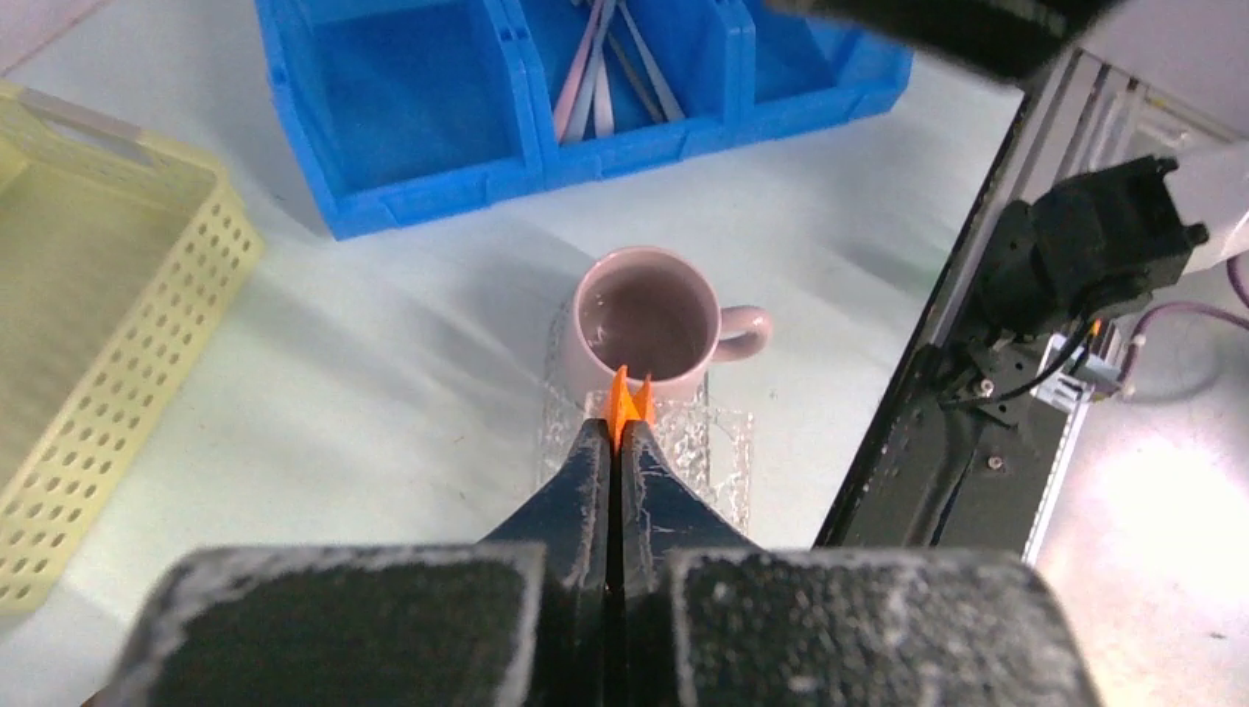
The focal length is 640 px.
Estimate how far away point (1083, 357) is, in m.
0.493
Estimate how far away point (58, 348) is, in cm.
42.3
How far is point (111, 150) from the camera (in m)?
0.414
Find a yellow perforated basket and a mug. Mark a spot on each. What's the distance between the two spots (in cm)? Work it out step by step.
Yellow perforated basket: at (127, 236), depth: about 45.5 cm
Mug: at (648, 320), depth: about 45.1 cm
Gap in the image plane: about 38.3 cm
Depth gap = 45.5 - 45.1 = 0.4 cm
Distance = sqrt(gap in the image plane^2 + depth gap^2) = sqrt(38.3^2 + 0.4^2) = 38.3 cm
